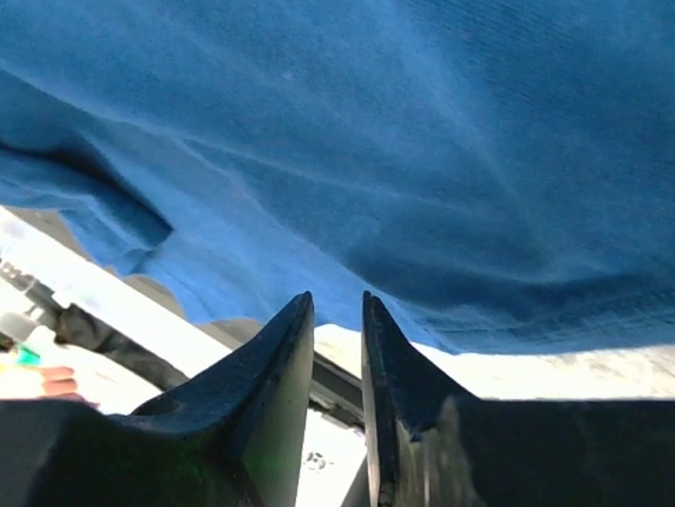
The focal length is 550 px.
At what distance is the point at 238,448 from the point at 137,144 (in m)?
0.134

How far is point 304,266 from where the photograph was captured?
18.7 centimetres

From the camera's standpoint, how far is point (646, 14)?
0.059 meters

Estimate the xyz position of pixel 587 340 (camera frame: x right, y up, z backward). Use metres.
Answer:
(0.052, -0.018, -0.111)

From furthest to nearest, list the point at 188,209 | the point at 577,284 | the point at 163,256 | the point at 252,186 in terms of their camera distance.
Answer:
1. the point at 163,256
2. the point at 188,209
3. the point at 252,186
4. the point at 577,284

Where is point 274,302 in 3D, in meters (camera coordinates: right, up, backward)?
(-0.026, -0.021, -0.232)

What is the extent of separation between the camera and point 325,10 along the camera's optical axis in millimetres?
84

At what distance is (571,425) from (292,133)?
0.091 m

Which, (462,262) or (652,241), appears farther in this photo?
(462,262)

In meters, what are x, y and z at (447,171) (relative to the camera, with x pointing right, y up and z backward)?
(0.020, 0.015, -0.100)

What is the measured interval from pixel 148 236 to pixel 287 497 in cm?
13.8

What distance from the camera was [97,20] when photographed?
0.118 metres

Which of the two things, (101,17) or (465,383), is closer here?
(101,17)

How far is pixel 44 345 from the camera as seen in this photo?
99.9cm

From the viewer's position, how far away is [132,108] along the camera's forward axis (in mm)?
131

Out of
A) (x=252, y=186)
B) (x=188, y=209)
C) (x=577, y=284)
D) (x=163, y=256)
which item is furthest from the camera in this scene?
(x=163, y=256)

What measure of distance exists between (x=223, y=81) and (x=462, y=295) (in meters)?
0.074

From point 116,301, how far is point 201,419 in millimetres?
490

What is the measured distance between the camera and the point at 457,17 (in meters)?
0.070

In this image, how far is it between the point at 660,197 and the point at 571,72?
0.082ft

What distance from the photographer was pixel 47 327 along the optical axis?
0.999 m

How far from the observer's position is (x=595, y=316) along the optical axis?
0.348ft

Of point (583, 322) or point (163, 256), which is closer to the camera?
point (583, 322)
